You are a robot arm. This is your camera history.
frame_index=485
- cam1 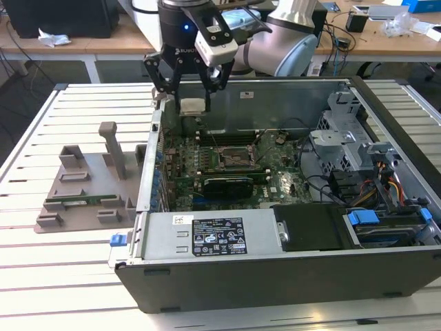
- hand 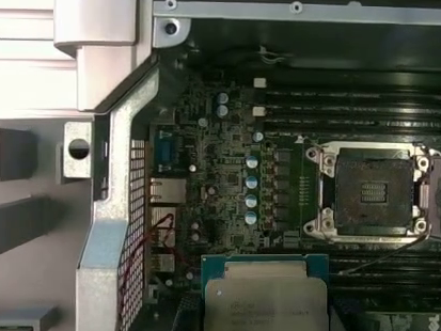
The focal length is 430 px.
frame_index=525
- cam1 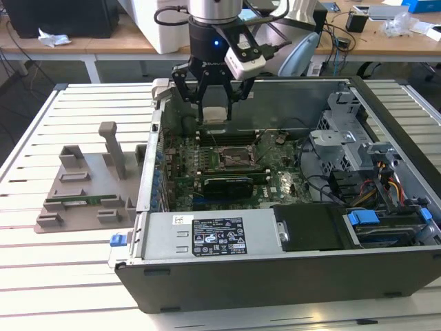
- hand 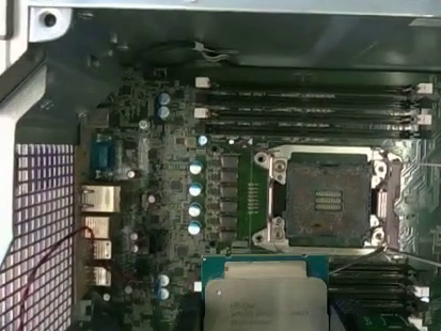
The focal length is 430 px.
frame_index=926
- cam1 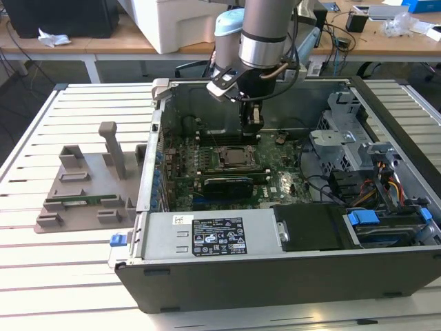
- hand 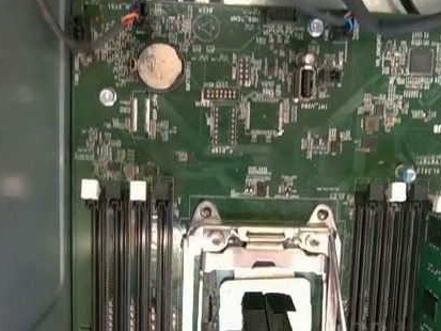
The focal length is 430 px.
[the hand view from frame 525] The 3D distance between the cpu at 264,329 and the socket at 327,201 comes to 15.9 cm.
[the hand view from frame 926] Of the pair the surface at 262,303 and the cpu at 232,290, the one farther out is the cpu at 232,290.
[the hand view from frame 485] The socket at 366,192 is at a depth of 31.3 cm.
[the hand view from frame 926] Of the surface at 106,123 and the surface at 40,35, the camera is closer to the surface at 40,35.
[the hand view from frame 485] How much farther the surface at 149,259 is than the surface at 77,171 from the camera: 11.6 cm.
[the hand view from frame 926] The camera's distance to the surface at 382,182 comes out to 19.7 cm.
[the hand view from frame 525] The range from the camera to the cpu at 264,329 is 14.8 cm.
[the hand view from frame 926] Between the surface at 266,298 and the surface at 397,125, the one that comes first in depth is the surface at 266,298.
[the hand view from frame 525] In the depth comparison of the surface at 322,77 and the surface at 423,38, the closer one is the surface at 423,38.
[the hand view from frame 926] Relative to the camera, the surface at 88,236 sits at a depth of 20.3 cm.
